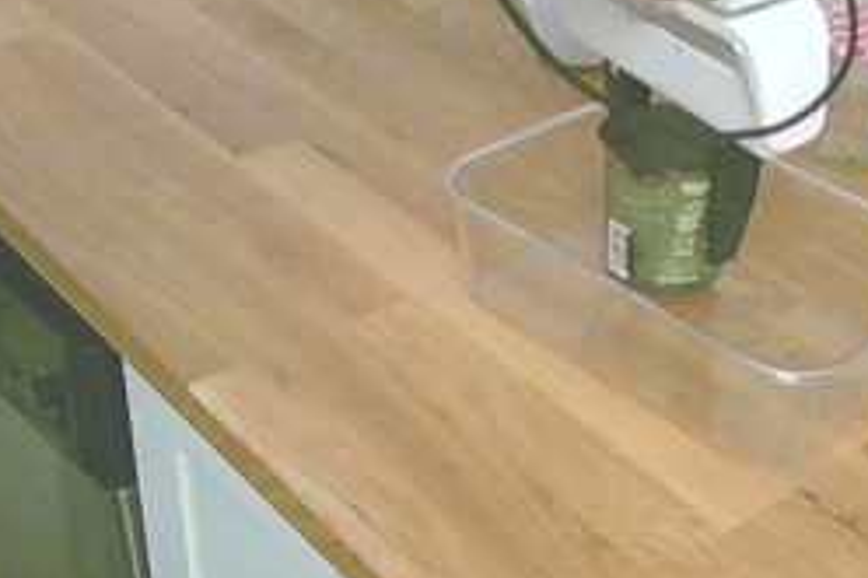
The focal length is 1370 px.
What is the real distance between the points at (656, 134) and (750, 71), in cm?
16.2
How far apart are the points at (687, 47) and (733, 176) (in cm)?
7.5
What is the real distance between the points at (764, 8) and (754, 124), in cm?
5.7
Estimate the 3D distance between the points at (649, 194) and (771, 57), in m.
0.197
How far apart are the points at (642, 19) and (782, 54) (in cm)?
10.8
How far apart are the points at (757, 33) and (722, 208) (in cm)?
12.7
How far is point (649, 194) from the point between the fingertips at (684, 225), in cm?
3.6
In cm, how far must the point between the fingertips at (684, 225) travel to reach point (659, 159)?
4.5
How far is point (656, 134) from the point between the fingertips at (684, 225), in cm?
5.7
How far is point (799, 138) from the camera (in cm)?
68.4
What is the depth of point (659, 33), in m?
0.724
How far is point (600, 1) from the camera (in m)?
0.763
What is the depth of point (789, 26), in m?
0.654
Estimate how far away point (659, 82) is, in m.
0.744
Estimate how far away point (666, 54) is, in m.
0.726
